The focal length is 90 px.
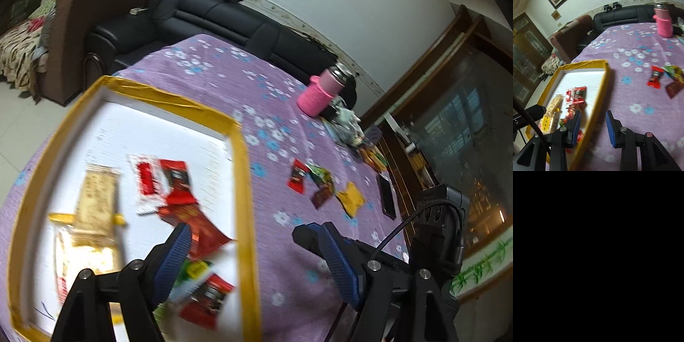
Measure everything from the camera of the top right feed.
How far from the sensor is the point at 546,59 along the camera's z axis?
2542 mm

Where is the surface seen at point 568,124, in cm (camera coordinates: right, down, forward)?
(-3.1, 4.0, 8.0)

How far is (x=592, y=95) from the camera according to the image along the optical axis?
0.238 m

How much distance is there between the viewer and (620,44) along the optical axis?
13.81 inches

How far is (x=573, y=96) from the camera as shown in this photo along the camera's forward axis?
0.795ft

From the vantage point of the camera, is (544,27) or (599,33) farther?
(544,27)

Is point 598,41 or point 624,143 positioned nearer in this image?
point 624,143

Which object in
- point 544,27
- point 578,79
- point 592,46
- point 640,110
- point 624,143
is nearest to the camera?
point 624,143

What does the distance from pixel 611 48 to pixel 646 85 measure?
0.775ft

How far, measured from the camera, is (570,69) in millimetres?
333

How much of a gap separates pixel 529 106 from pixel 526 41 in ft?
6.733

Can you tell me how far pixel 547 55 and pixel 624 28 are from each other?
294.1 cm

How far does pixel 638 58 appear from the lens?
24.5 cm

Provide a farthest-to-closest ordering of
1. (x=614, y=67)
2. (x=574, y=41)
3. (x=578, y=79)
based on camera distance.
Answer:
(x=574, y=41) > (x=578, y=79) > (x=614, y=67)

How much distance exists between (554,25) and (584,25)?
1337 millimetres

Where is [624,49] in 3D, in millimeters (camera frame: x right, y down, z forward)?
(92, -124, 272)

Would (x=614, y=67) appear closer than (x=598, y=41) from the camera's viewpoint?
Yes

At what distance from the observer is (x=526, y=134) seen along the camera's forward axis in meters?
0.189

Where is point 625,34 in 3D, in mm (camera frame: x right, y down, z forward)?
(150, -285, 407)

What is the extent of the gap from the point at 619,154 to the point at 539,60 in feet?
10.335

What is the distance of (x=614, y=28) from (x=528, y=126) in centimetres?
73.4

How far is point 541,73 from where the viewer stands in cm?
246.4

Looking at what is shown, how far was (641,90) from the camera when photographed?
0.190 metres
